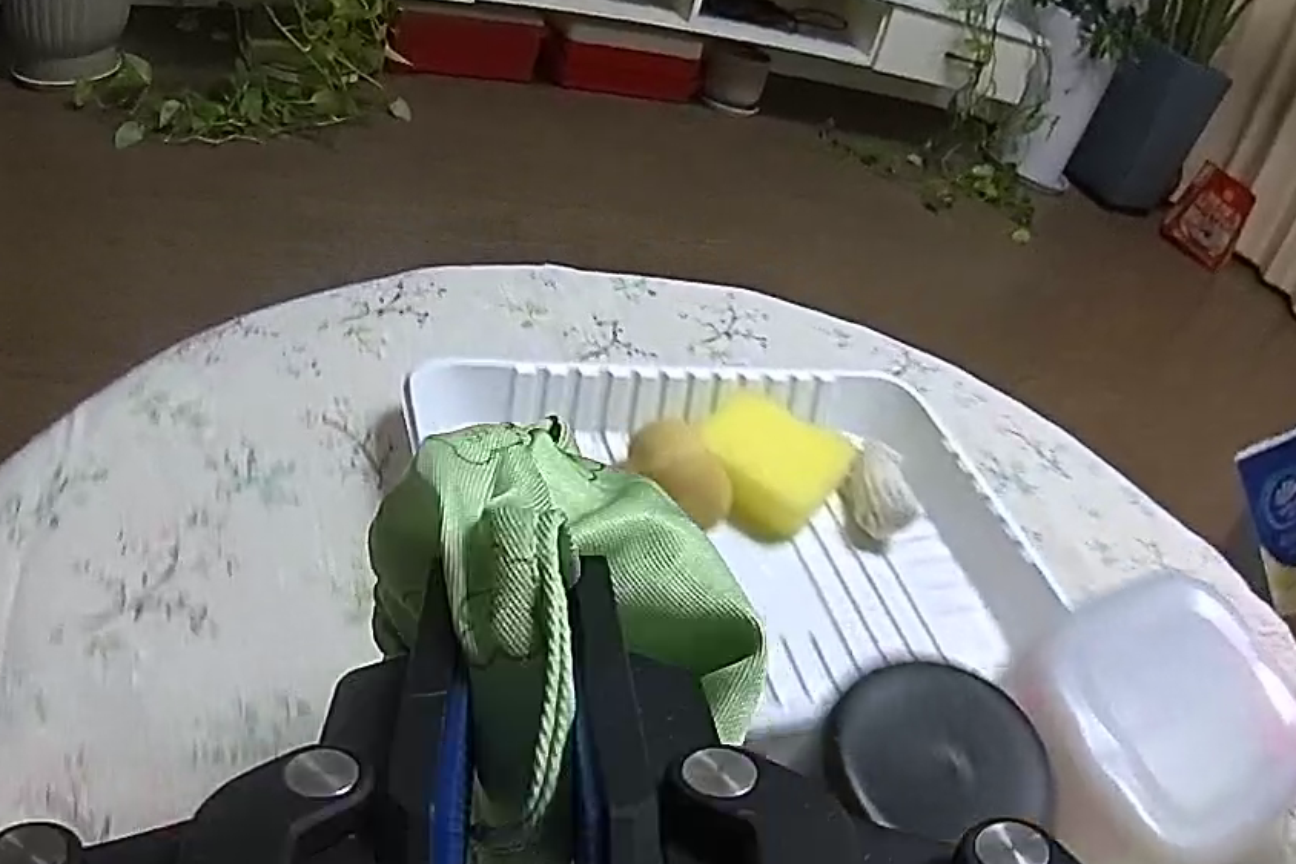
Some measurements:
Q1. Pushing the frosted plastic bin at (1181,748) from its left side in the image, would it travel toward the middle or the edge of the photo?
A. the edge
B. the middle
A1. A

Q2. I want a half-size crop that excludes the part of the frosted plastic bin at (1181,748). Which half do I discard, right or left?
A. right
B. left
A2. A

